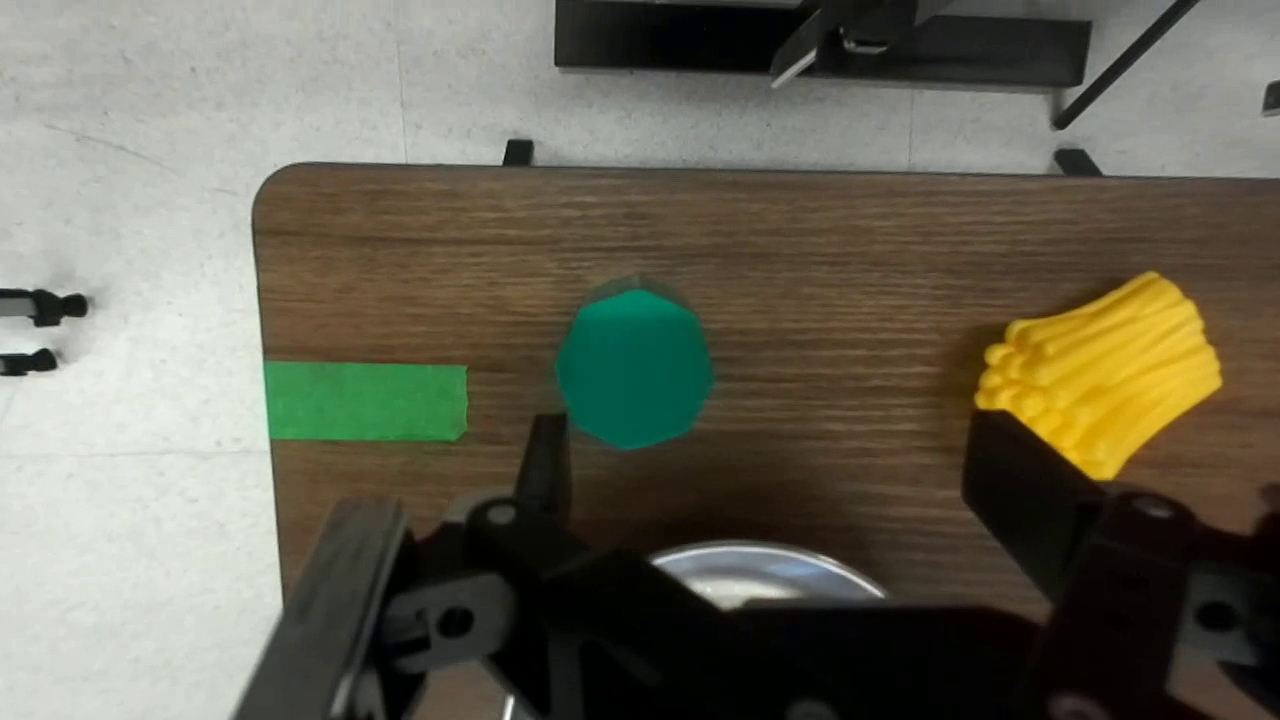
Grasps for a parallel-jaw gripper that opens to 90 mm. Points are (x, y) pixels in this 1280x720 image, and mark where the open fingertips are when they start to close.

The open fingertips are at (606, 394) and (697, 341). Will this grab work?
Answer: No

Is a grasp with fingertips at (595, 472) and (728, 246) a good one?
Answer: Yes

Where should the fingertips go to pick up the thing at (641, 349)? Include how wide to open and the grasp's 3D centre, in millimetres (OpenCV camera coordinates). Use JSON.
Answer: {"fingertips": [[527, 344], [740, 349]], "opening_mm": 58, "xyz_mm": [-2, -4, 201]}

